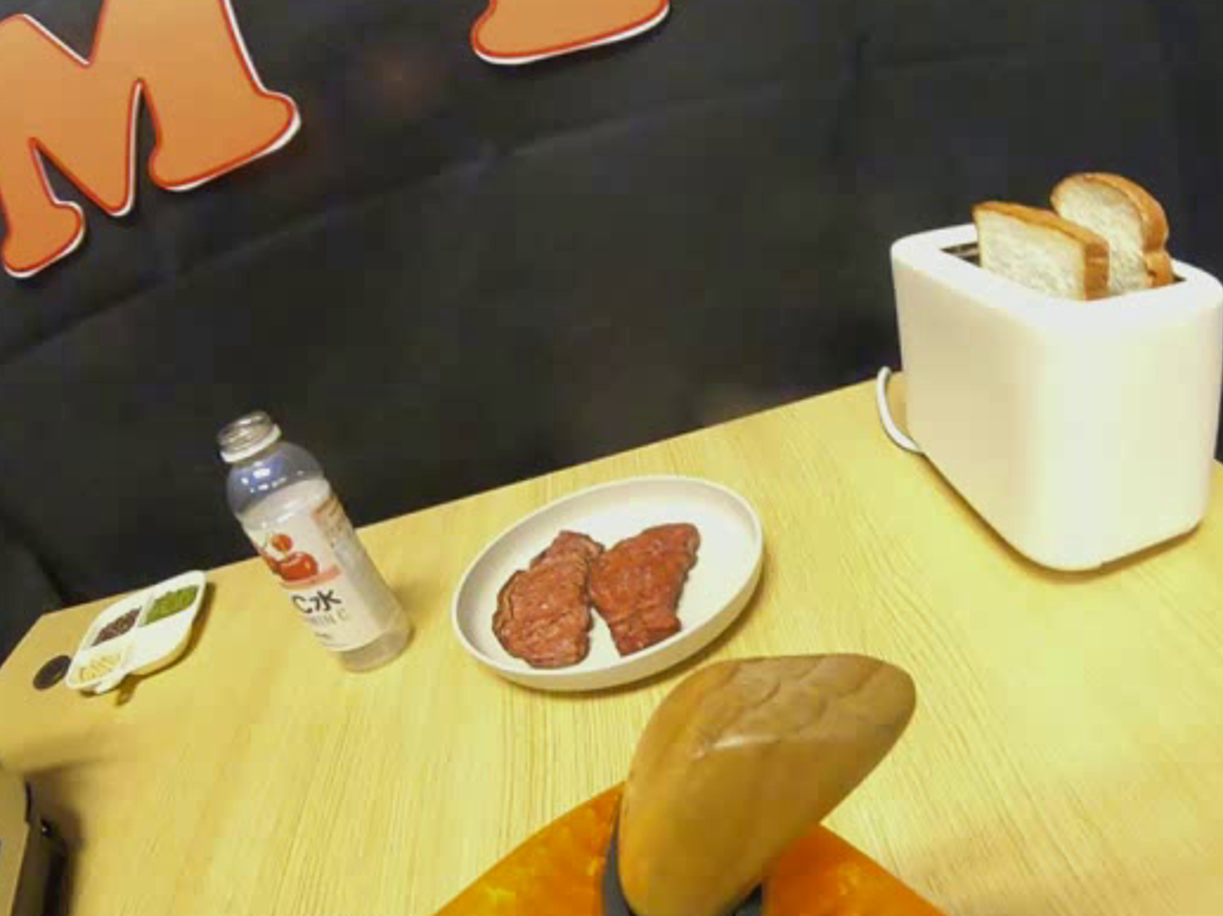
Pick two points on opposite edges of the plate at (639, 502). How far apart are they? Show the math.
Physical size ≈ 19.8 cm
Edges: (458, 636), (761, 535)
Apparent size = √((761 − 458)² + (636 − 535)²) = 319 px
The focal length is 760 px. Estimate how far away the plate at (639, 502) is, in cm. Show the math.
Distance from the camera = focal length × physical size ÷ apparent size = 760 × 19.8 ÷ 319 = 47.2 cm
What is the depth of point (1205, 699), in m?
0.254
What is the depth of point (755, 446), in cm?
58.9
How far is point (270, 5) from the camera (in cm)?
45.0
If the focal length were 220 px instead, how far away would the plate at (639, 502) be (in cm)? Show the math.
Distance from the camera = focal length × physical size ÷ apparent size = 220 × 19.8 ÷ 319 = 13.7 cm
